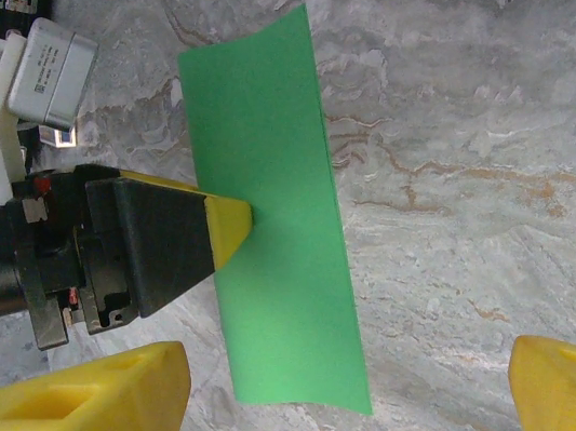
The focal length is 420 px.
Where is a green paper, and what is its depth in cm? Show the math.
Pixel: (251, 89)
Edges: (242, 39), (302, 400)
Size in pixels = √((302 - 242)² + (400 - 39)²) = 366 px
Actual size ≈ 20.0 cm
Distance from the camera = focal length × actual size / size in pixels = 420 × 20.0 / 366 = 23.0 cm
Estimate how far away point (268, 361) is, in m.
0.247
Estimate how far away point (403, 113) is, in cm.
16.8
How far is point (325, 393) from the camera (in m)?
0.219
